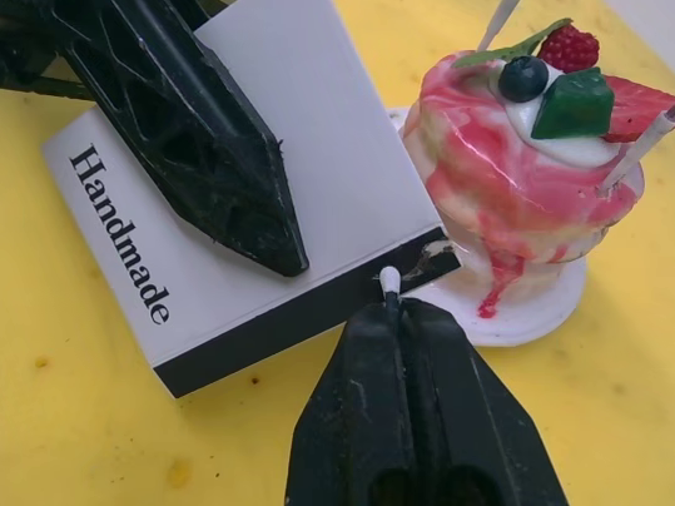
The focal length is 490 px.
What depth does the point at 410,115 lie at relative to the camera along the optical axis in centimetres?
18.1

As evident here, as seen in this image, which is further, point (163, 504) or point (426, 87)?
point (426, 87)

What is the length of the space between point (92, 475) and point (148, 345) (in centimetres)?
4.3

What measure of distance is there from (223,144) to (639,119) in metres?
0.130

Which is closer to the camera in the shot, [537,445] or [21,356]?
[537,445]

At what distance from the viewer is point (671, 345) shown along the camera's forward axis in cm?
21.6

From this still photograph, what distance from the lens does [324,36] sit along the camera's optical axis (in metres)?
0.106

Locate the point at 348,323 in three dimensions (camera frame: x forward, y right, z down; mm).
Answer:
(90, 2, 13)

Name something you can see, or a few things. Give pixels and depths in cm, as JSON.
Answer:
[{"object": "matchbox", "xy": [328, 193], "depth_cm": 10.7}, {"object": "match", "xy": [391, 282], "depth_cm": 10.4}]

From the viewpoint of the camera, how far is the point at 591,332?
208 millimetres

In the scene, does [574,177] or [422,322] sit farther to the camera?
[574,177]

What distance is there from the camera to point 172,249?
119 millimetres

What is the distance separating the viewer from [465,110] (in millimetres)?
156

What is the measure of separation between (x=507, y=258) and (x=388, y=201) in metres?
0.081

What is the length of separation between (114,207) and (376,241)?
0.213 ft

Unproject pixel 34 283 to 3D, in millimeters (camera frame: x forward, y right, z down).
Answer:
(154, -94, 10)

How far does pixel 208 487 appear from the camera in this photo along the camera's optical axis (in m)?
0.137

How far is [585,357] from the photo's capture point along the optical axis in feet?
0.654
